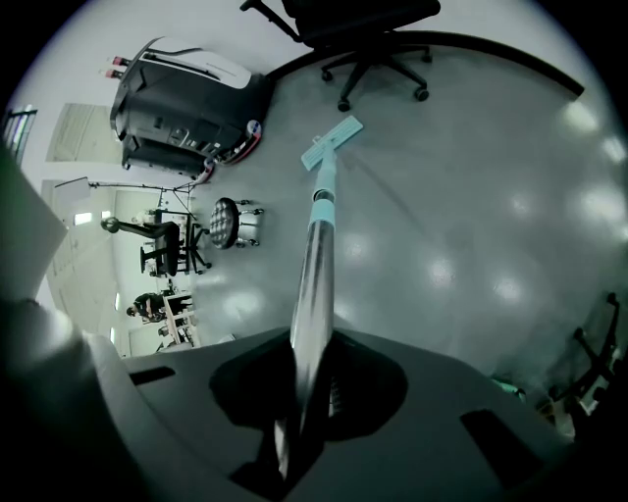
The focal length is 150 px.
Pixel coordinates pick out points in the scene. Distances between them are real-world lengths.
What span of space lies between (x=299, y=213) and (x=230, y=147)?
0.830 m

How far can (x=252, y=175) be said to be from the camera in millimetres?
1012

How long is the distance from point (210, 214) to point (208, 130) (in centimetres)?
94.2

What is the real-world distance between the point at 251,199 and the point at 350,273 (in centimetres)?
87.3

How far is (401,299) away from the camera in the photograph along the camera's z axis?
0.556 metres

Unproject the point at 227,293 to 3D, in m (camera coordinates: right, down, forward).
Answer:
(-0.854, 0.413, 1.308)

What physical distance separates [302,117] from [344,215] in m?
0.735

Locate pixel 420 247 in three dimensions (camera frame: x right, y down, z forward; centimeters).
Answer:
(42.3, -1.6, 51.5)

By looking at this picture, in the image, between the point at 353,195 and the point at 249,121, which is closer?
the point at 353,195

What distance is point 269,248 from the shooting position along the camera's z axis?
939mm

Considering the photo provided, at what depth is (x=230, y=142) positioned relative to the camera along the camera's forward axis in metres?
0.863

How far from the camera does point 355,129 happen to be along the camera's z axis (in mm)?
591

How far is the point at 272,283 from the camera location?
0.944 metres

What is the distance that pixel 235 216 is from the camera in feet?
2.652

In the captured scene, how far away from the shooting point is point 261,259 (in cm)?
98.8

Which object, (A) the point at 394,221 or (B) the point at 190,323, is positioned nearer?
(A) the point at 394,221

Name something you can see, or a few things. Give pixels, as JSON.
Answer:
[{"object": "shiny pole", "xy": [312, 276]}]

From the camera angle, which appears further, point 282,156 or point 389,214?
point 282,156
